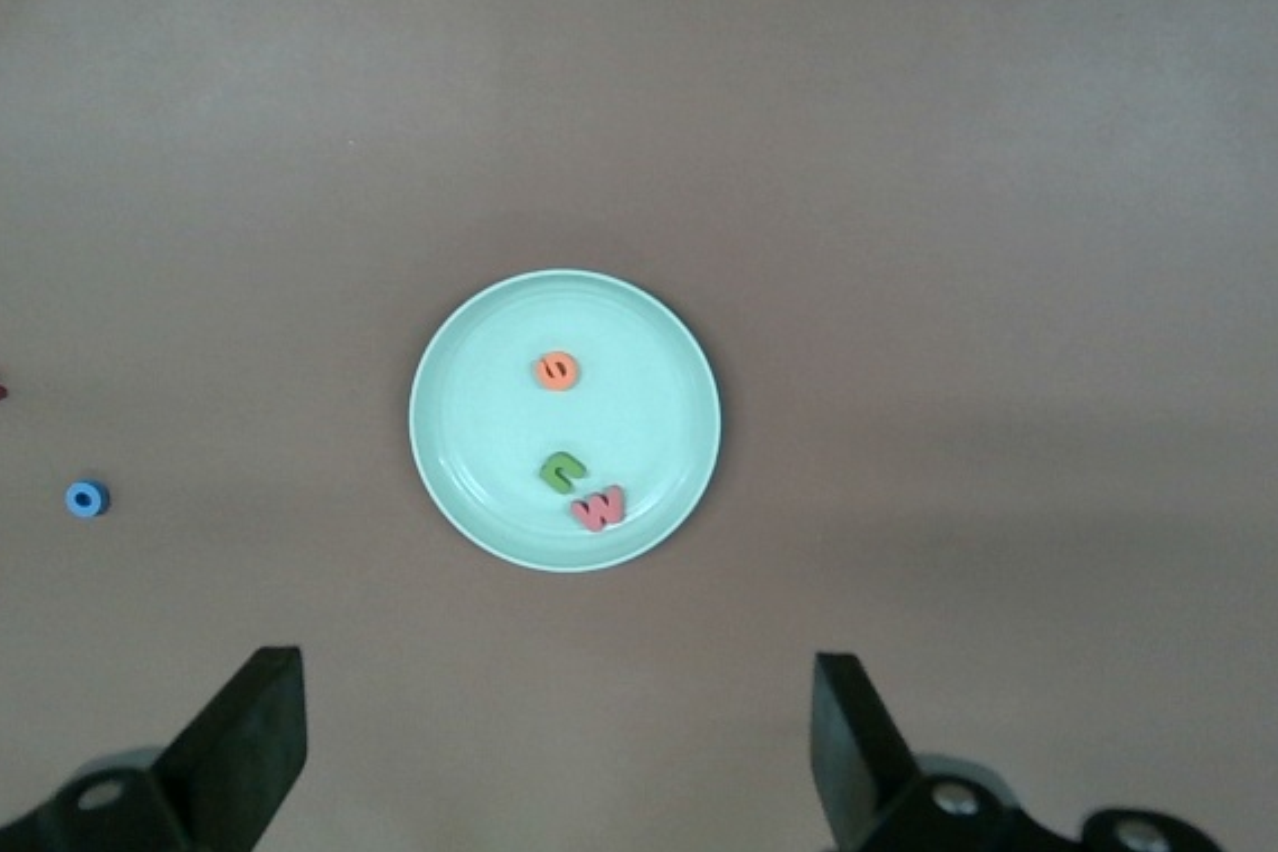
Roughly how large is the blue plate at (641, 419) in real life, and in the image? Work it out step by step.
Real size ≈ 19.8 cm
Opposite edges: (410, 421), (719, 421)
Size in the image = 719 - 410 = 309 px
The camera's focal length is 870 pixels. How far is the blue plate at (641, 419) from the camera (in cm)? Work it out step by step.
Depth = focal length · real size / size in the image = 870 · 19.8 / 309 = 55.7 cm
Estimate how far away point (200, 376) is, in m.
0.583
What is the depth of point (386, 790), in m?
0.632
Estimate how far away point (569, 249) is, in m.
0.557
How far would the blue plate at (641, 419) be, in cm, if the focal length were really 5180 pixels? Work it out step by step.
Depth = focal length · real size / size in the image = 5180 · 19.8 / 309 = 331.9 cm
